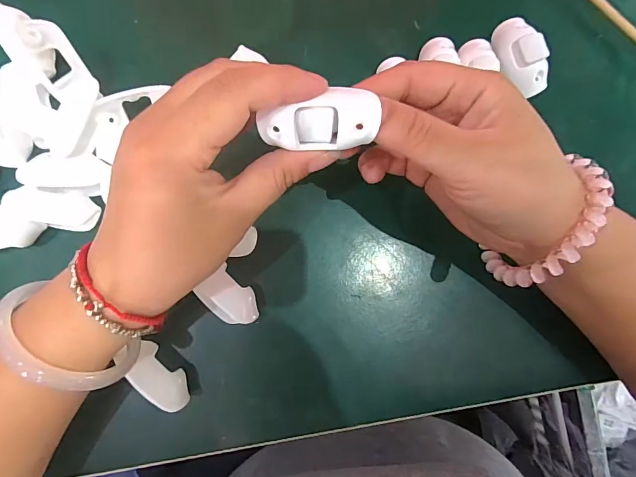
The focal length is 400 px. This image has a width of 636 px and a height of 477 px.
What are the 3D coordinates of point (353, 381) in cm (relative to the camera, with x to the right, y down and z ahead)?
(2.3, 9.4, 26.5)

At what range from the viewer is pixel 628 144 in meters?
0.29

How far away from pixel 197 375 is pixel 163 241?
0.419ft

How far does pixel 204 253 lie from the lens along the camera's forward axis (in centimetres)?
17.2

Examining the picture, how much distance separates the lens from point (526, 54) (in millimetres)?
263

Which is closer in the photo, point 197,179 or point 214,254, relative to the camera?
point 197,179

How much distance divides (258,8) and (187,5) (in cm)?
4.8

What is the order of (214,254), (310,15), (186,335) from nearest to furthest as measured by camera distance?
(214,254)
(186,335)
(310,15)

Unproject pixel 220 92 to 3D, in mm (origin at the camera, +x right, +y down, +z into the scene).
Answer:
(-36, -54, 146)

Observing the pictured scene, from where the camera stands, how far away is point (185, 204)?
155 mm

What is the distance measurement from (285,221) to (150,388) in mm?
129

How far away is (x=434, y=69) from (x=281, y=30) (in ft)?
0.46

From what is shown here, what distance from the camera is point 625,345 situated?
0.739ft

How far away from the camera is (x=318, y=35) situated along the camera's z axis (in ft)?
0.92

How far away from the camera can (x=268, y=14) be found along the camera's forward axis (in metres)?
0.28

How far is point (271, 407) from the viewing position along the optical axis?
0.847 feet

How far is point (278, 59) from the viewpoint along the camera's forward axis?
0.27 metres

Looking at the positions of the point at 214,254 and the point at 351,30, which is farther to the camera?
the point at 351,30

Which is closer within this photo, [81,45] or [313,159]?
[313,159]

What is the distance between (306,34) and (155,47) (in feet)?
0.34

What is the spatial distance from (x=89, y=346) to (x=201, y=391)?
9.4cm

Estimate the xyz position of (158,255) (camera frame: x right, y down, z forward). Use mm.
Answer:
(-66, 7, 164)

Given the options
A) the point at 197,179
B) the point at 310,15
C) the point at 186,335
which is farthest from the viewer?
the point at 310,15
